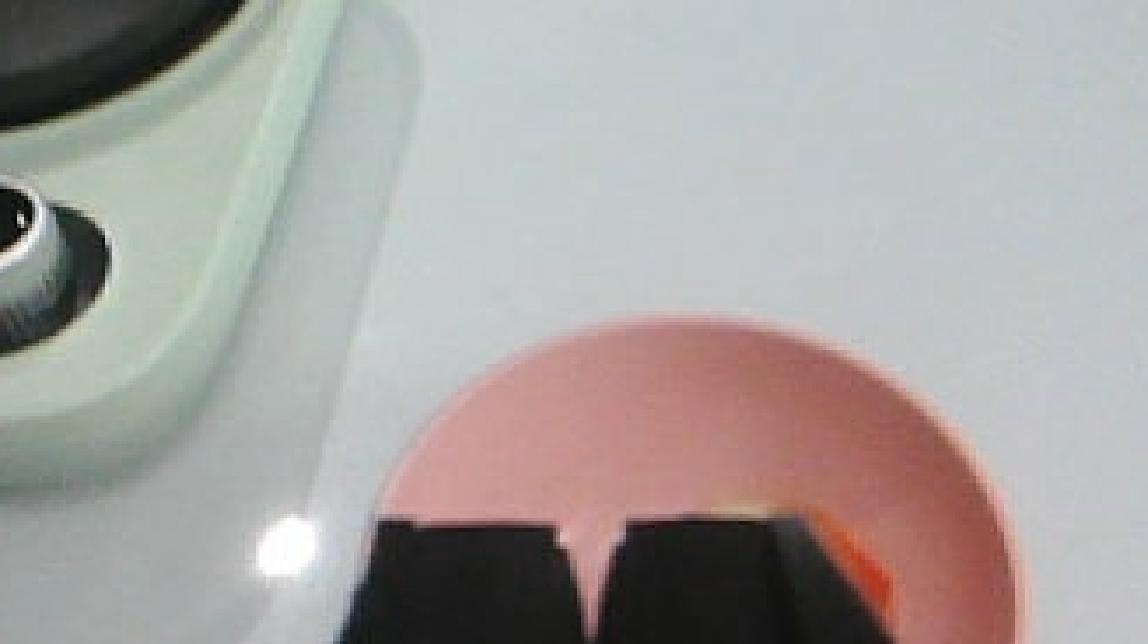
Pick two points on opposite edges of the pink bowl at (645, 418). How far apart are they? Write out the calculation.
True span ≈ 12.6 cm
Opposite edges: (441, 410), (1015, 565)
Span in pixels = √((1015 - 441)² + (565 - 410)²) = 595 px
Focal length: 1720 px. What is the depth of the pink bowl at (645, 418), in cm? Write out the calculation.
Depth = focal length · true span / span in pixels = 1720 · 12.6 / 595 = 36.4 cm
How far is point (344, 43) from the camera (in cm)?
55.8
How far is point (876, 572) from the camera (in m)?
0.392
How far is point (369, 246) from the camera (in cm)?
49.7
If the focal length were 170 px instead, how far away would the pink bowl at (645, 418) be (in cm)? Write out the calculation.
Depth = focal length · true span / span in pixels = 170 · 12.6 / 595 = 3.6 cm
